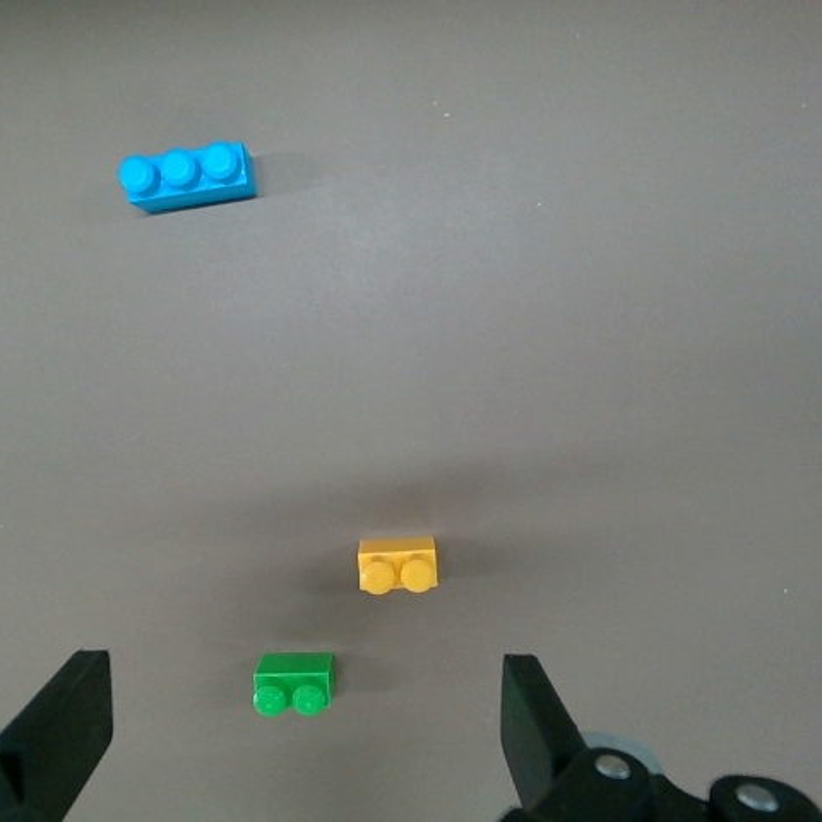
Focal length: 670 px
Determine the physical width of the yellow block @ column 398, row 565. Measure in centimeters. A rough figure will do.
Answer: approximately 4 centimeters
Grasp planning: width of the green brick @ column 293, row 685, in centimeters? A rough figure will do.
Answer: approximately 7 centimeters
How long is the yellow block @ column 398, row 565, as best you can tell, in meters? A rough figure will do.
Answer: approximately 0.06 meters
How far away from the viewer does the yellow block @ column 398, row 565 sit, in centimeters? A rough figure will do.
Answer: approximately 54 centimeters
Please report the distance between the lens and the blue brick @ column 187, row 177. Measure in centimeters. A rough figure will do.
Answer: approximately 49 centimeters
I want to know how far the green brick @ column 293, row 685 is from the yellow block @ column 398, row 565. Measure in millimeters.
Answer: approximately 131 millimeters
